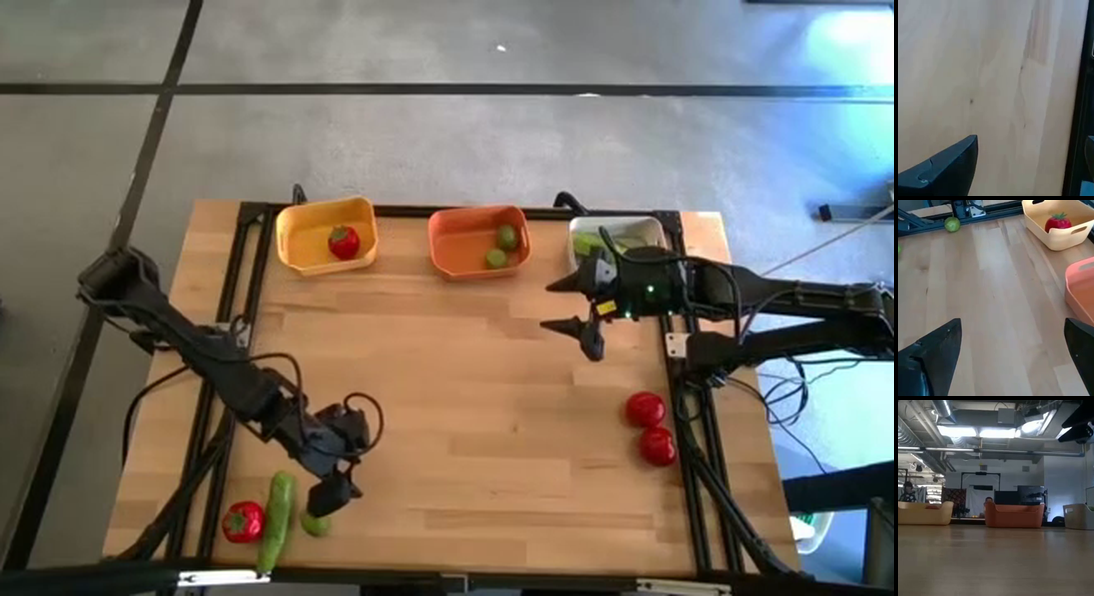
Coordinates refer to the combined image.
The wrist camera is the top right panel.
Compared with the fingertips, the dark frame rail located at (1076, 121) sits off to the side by 8.7 centimetres to the right.
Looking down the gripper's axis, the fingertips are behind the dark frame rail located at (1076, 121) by 15.9 centimetres.
